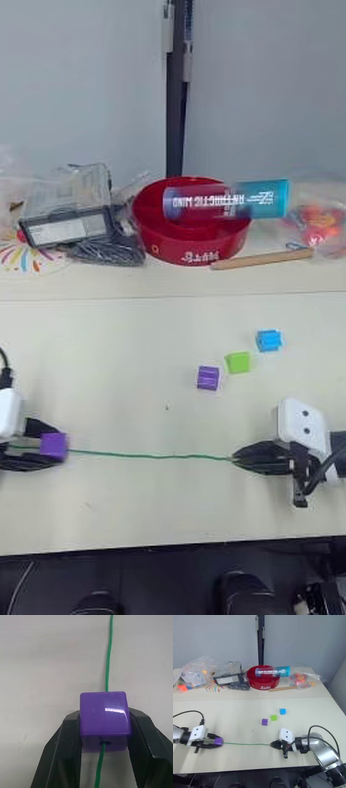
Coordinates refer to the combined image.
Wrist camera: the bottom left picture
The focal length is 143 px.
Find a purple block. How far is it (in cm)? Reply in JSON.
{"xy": [105, 721], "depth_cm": 7.6}
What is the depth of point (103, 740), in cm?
7.7
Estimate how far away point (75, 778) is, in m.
0.06
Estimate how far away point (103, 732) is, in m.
0.07
